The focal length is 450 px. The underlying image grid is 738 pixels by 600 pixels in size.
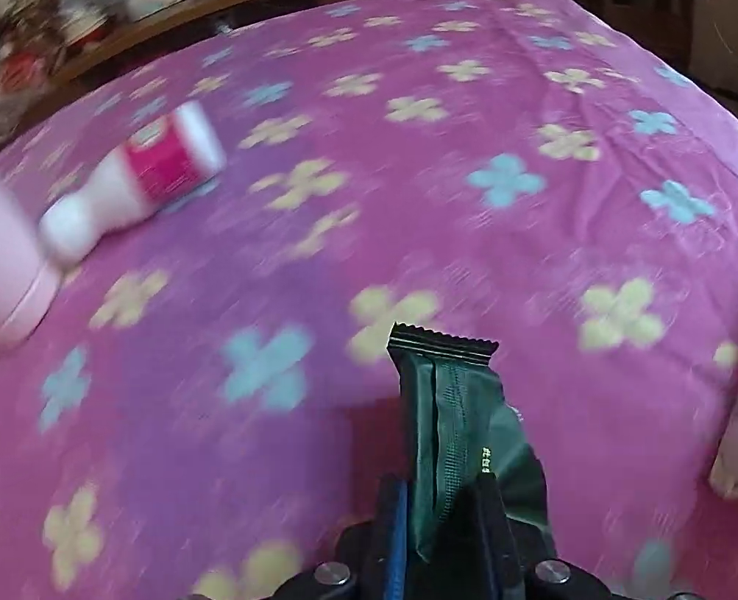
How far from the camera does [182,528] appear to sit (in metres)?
0.13

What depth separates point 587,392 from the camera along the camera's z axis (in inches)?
5.58

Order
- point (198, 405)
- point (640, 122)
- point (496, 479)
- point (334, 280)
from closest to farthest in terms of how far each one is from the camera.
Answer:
1. point (496, 479)
2. point (198, 405)
3. point (334, 280)
4. point (640, 122)

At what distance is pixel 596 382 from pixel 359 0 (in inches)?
21.49

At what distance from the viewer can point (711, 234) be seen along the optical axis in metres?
0.18

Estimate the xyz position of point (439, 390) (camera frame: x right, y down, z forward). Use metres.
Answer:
(0.018, 0.024, 0.115)

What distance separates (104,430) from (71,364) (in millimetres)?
50

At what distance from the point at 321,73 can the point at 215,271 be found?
21.3cm

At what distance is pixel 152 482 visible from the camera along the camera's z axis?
0.481ft

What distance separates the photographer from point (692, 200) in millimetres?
196

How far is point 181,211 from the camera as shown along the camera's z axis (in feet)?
0.80

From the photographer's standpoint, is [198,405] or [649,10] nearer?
[198,405]

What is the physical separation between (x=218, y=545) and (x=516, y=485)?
0.10 m

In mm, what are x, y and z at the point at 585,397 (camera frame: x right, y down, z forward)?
(74, 33, 141)

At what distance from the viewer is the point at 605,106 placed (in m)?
0.26

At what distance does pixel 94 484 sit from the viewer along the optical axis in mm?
150

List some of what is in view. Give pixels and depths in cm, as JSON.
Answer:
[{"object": "purple flowered tablecloth", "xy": [434, 146], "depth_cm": 24.2}, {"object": "dark green snack wrapper", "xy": [449, 425], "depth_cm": 10.9}, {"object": "small white bottle", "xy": [139, 182], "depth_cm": 21.6}]

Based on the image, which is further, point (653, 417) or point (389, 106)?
point (389, 106)
